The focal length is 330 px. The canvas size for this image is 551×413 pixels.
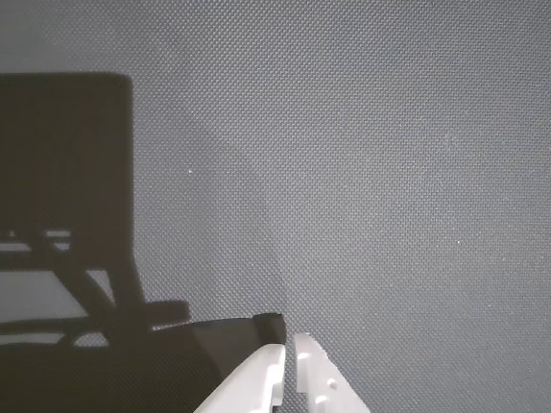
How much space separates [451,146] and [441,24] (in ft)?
0.144

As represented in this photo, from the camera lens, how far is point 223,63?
0.119 metres

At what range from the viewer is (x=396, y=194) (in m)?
0.125

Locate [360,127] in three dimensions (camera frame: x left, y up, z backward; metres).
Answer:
(-0.030, 0.028, -0.125)

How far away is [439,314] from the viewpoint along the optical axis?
0.406 ft

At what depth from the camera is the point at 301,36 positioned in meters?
0.124

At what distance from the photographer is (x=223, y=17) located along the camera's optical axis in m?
0.120

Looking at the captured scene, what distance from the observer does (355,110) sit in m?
0.125

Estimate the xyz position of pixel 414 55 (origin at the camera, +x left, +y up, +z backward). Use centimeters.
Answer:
(-4.9, 5.3, -12.9)

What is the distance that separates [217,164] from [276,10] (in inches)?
2.27

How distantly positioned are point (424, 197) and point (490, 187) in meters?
0.024

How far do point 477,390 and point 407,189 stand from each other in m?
0.077

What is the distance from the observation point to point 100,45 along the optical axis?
112 mm

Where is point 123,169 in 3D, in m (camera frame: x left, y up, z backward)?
(0.052, 0.013, -0.111)

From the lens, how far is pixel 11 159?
0.105m

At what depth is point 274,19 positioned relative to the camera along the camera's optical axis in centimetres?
12.3

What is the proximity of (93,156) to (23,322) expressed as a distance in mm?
61

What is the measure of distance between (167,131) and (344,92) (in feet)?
0.209
